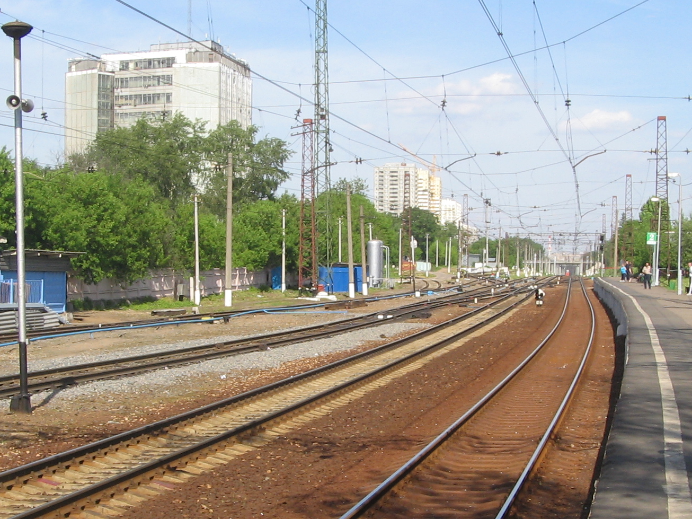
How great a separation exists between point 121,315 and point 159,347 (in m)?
18.4

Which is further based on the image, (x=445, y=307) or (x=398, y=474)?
(x=445, y=307)

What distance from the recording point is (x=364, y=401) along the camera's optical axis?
576 inches

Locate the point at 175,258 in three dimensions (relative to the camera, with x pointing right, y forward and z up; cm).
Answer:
(-1115, 5614, 5)

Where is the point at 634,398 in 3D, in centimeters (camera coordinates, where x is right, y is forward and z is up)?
(392, 1164, -189)

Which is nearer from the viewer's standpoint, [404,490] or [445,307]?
[404,490]

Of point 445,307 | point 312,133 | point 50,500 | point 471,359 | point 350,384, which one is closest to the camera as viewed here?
point 50,500

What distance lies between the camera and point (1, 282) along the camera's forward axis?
38.8 metres

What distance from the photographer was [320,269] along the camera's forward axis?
220 ft

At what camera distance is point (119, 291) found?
5165 centimetres

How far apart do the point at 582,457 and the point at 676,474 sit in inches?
125

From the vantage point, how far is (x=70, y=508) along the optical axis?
7635mm

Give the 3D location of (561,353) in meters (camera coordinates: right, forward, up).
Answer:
(5.88, 23.48, -2.58)

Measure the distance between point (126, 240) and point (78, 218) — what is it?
3442 millimetres

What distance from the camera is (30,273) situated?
129 feet

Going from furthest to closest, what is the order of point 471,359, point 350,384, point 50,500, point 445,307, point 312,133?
point 312,133 → point 445,307 → point 471,359 → point 350,384 → point 50,500

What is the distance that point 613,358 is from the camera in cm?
2324

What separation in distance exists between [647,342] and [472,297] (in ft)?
114

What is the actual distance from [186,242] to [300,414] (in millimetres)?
43827

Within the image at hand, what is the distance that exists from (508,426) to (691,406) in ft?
8.78

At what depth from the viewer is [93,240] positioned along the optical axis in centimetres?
4636

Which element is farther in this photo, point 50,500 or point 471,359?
point 471,359

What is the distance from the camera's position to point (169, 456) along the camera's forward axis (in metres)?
9.50
